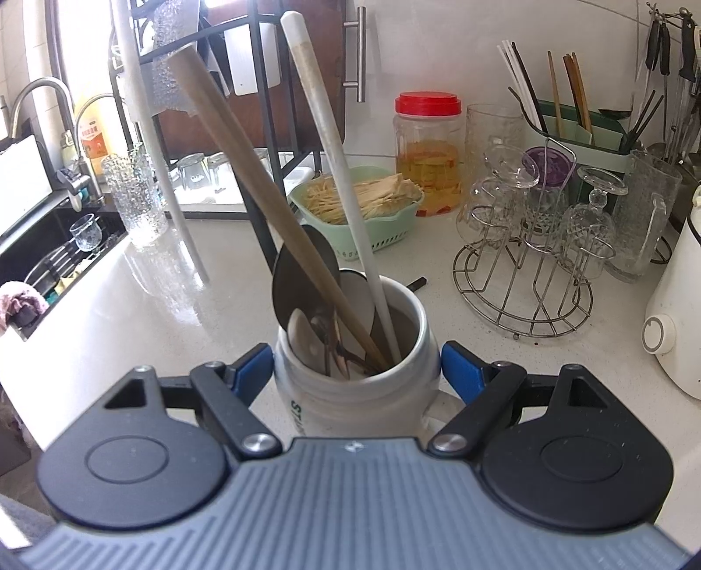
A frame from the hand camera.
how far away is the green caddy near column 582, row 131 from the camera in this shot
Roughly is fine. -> ~32 centimetres
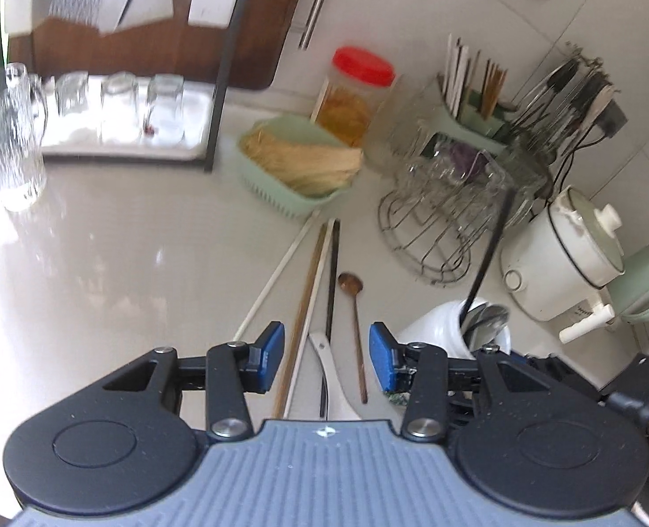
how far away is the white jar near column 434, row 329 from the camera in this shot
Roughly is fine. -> ~27 centimetres
